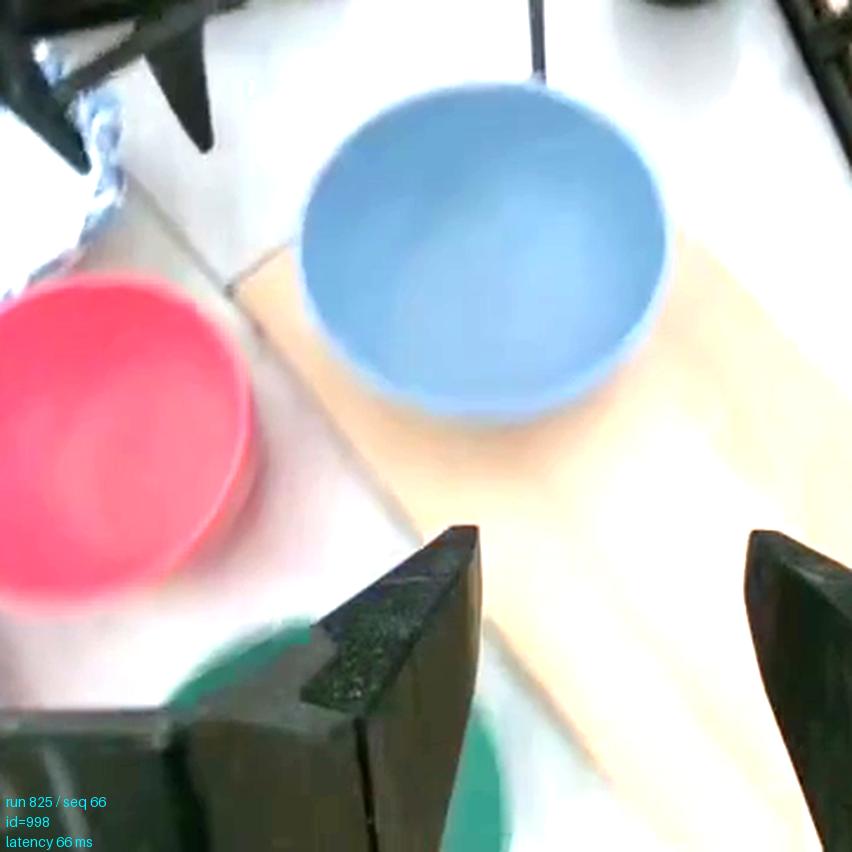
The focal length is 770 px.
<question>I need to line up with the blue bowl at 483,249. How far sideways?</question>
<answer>left 4.0 centimetres</answer>
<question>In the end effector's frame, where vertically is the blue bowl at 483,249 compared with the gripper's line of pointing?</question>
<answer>up 0.8 centimetres</answer>
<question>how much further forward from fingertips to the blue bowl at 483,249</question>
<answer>27.1 centimetres</answer>
